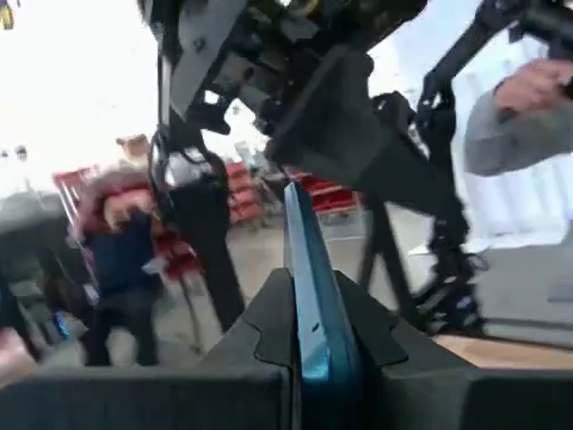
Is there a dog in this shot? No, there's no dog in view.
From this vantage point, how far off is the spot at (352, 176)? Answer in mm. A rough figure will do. 181 mm
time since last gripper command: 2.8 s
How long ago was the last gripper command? 2.8 s ago
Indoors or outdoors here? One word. Indoors
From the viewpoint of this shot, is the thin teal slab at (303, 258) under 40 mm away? no
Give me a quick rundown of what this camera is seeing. Dark gripper jaws at the bottom of the frame hold a long thin blue-teal piece pointing away from the camera. Behind it is black robotic or mechanical hardware, with a person's hand gripping part of it at the right. The background is blurry and bright, with red racks or bins and at least one person at the left.
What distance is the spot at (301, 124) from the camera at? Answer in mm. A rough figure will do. 178 mm
